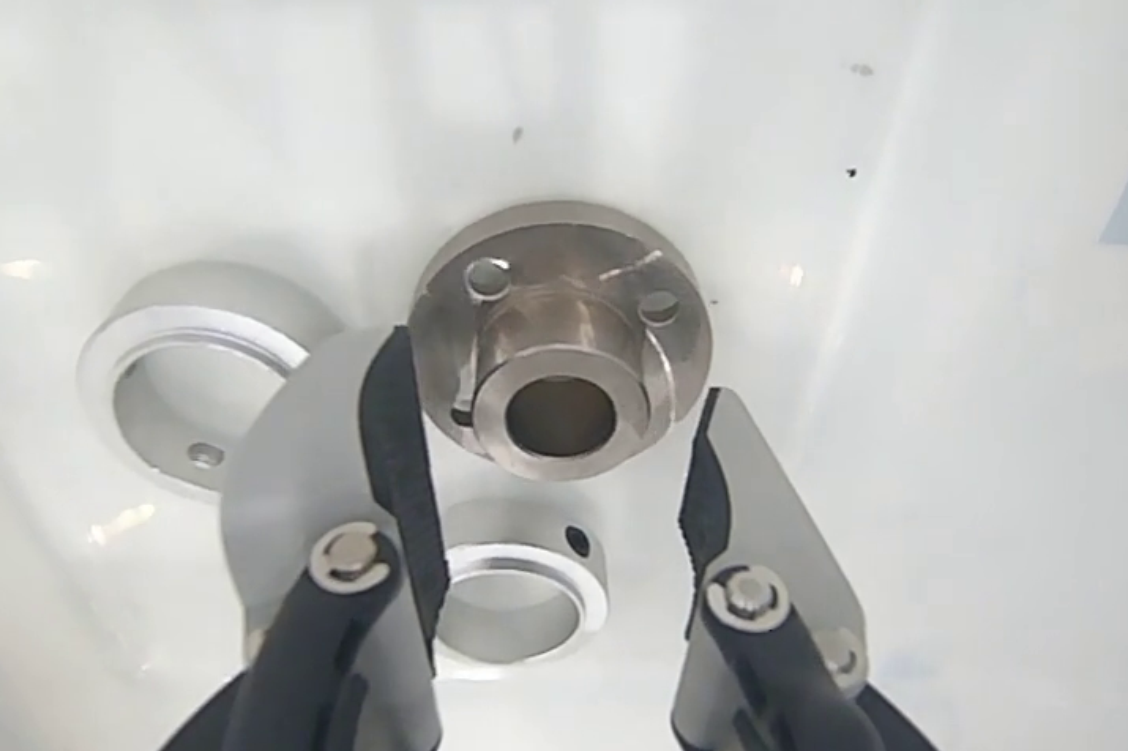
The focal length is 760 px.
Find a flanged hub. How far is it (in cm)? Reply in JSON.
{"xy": [559, 351], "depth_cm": 12.0}
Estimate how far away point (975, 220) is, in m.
0.131
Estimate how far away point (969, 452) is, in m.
0.166
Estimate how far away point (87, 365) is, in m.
0.130
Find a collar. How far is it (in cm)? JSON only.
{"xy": [196, 374], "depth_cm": 14.6}
